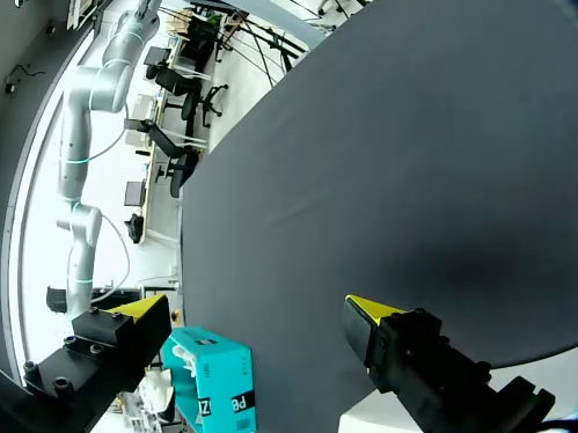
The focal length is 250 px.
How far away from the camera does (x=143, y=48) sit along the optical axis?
1.739 feet

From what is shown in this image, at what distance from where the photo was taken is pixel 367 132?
385 mm

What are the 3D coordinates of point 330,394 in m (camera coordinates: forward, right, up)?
(0.368, 0.090, -0.333)

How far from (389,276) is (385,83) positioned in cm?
31.4

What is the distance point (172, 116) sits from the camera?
3.550 metres

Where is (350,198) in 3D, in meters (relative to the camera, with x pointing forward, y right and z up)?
(0.406, 0.104, 0.030)

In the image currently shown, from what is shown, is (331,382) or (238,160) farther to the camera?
(238,160)

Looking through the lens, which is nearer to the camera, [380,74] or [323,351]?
[380,74]

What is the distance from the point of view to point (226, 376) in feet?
1.655

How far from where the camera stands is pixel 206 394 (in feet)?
1.493

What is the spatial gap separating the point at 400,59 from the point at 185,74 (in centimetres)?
448.9

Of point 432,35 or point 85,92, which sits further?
point 85,92

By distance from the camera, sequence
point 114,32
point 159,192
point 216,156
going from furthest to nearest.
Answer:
point 159,192, point 216,156, point 114,32

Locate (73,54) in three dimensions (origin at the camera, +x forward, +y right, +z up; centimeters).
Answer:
(198.8, -321.0, 251.0)

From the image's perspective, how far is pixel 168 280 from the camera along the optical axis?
2963 mm

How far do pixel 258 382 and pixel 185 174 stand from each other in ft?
7.649

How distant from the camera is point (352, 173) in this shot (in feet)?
1.332

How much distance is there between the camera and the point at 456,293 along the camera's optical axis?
0.251 m

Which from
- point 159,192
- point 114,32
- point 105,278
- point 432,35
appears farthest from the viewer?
point 159,192

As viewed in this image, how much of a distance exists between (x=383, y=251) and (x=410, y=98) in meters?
0.242

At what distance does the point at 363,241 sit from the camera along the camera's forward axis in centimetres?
37.9

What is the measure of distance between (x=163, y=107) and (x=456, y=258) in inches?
150.65

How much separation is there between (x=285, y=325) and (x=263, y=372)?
16.7 cm
